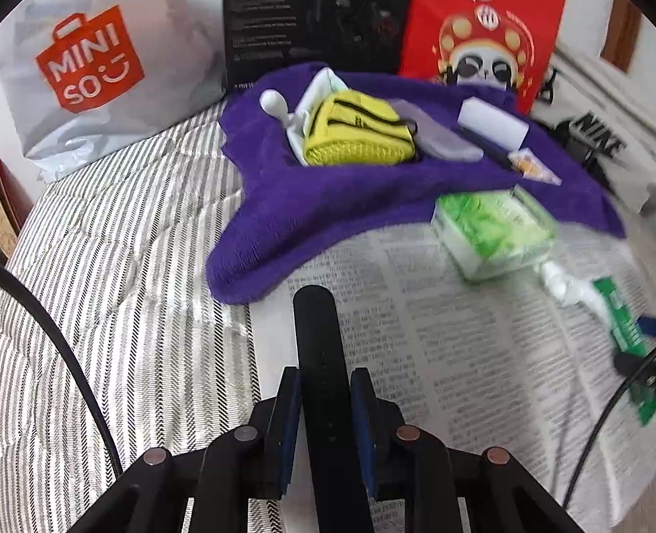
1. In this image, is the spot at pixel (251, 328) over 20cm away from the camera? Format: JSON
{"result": false}
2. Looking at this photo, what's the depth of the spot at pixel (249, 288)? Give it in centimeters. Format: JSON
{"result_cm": 14.2}
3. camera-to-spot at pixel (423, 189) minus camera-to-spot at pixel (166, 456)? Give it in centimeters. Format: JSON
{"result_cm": 10.8}
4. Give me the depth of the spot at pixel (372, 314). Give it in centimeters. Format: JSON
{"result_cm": 14.4}
